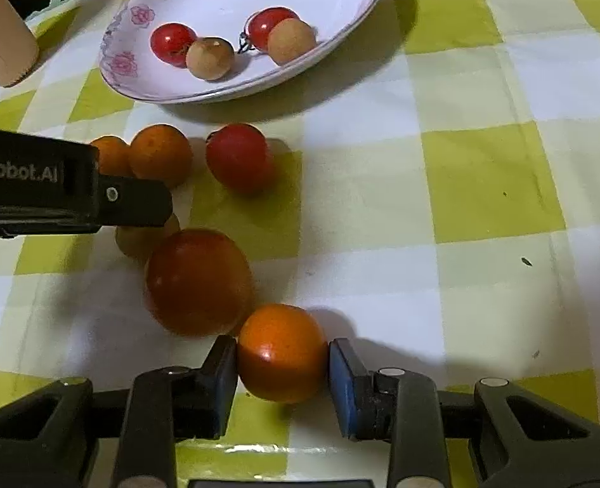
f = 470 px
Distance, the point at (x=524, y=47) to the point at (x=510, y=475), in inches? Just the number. 8.8
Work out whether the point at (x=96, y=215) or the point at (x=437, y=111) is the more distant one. point at (x=437, y=111)
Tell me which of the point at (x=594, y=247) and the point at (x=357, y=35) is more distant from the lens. point at (x=357, y=35)
